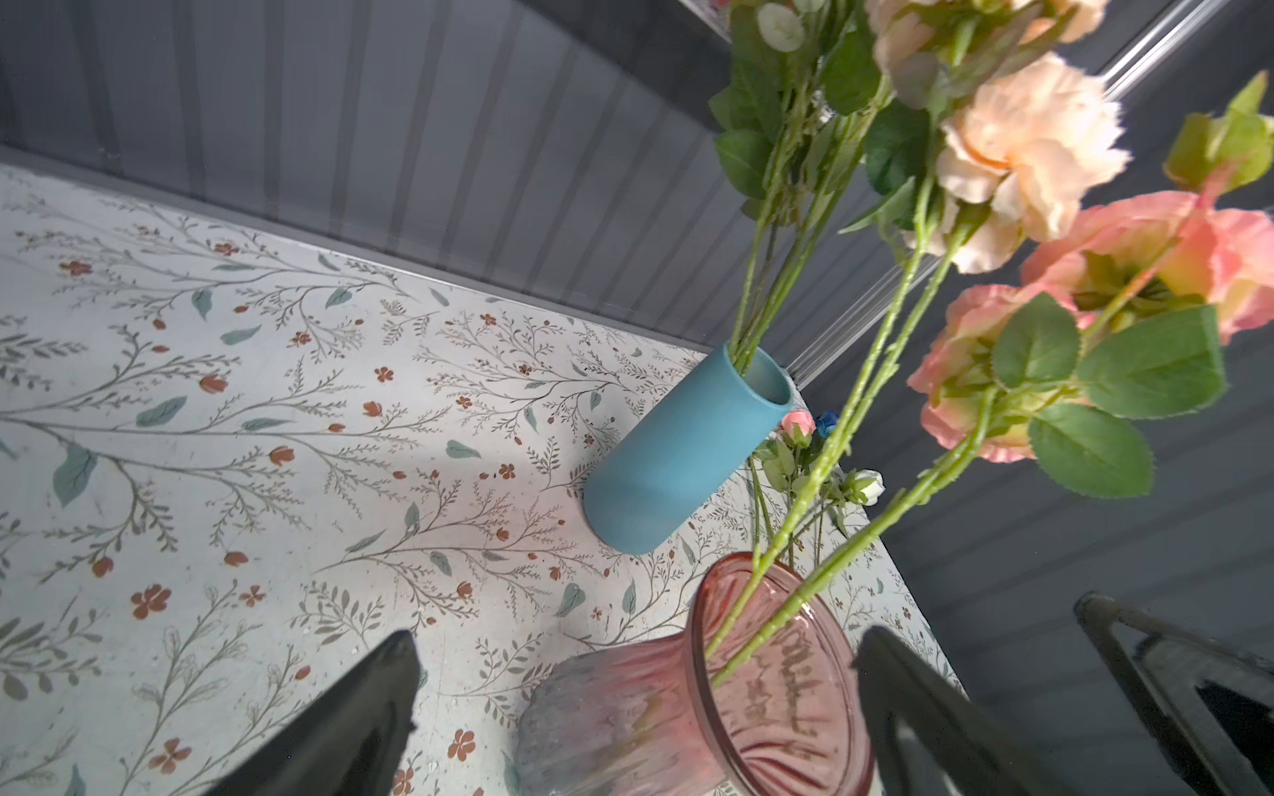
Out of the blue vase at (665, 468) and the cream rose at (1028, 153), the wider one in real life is the blue vase.
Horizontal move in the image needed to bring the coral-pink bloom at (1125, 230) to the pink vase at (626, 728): left.
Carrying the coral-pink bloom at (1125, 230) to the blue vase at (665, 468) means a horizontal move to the left in the frame.
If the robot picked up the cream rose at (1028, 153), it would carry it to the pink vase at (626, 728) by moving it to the left in the frame.
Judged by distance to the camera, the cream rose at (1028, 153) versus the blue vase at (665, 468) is closer.
